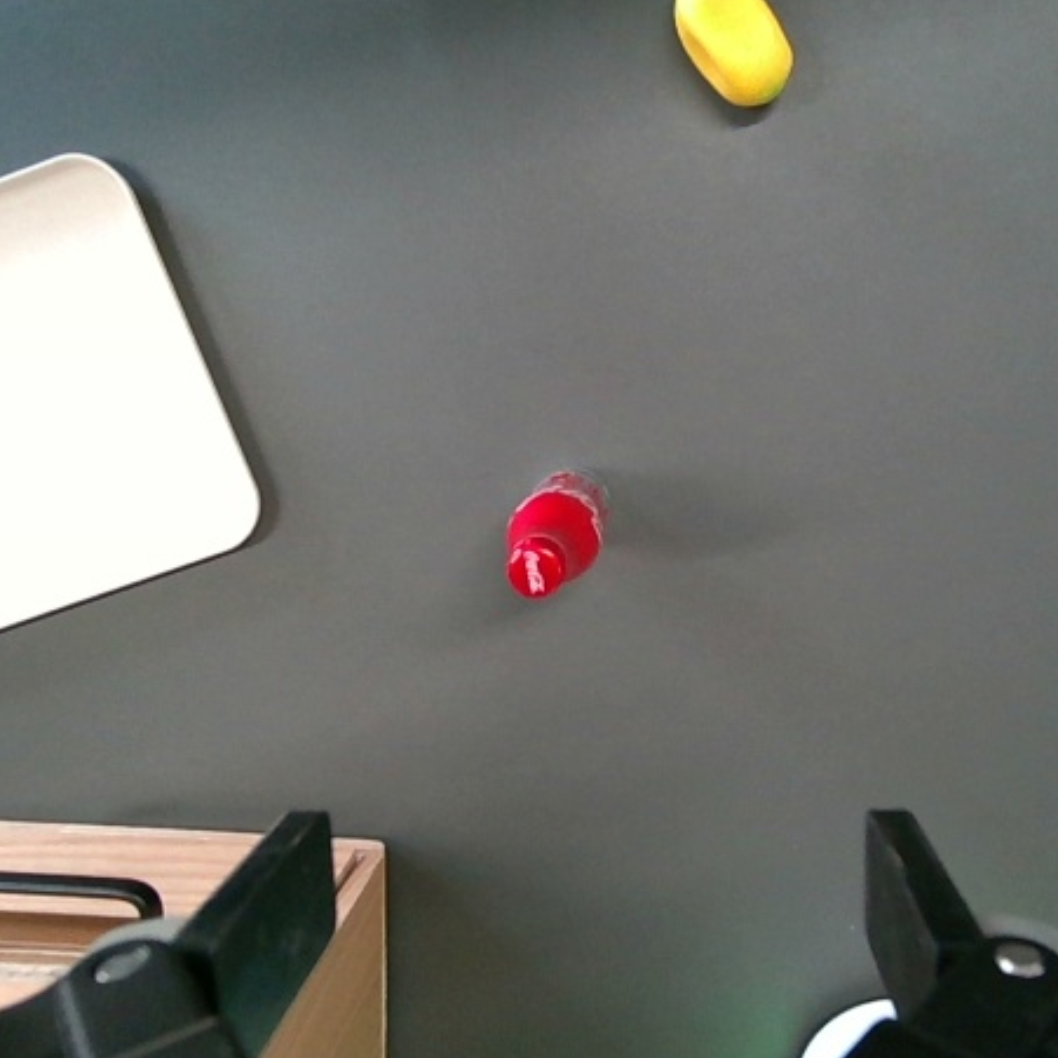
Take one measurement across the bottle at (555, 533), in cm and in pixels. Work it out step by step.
Actual size ≈ 5.4 cm
Opposite edges: (507, 533), (601, 533)
Size in pixels = 601 - 507 = 94 px
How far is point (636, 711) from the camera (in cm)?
63.4
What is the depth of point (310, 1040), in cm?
52.3
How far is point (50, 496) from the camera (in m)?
0.604
